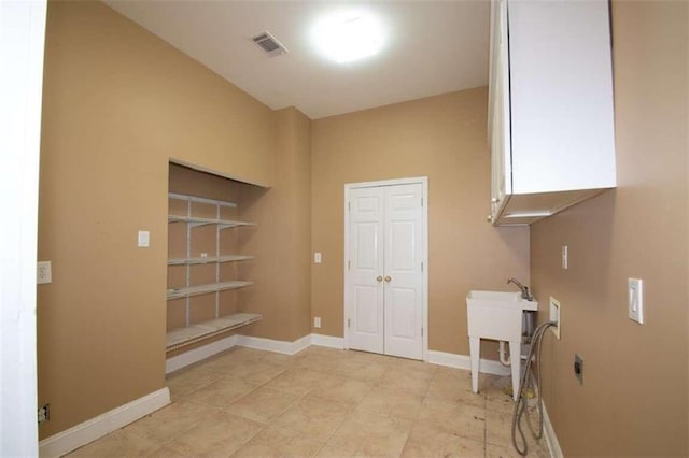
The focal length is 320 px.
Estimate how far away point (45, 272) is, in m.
1.909
